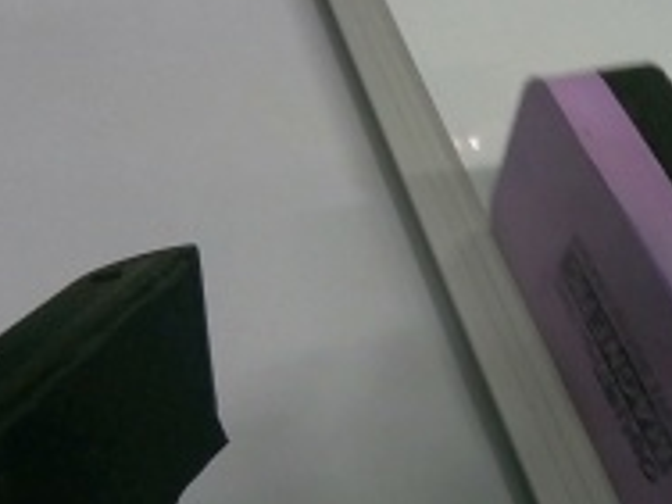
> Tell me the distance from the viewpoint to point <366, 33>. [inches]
9.1 inches
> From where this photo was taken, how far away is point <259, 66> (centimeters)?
23.4 centimeters
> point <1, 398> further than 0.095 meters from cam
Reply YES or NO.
NO
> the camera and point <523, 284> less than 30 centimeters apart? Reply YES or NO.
YES
